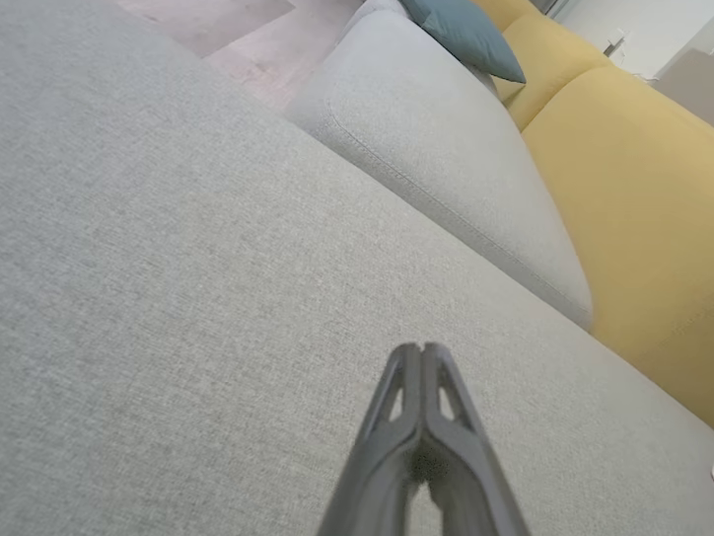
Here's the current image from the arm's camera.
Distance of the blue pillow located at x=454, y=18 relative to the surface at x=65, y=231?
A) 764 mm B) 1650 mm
B)

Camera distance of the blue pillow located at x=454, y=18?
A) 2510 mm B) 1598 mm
B)

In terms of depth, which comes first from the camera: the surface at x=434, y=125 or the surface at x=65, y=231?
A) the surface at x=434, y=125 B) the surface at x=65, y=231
B)

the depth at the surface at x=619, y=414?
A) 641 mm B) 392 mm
B)

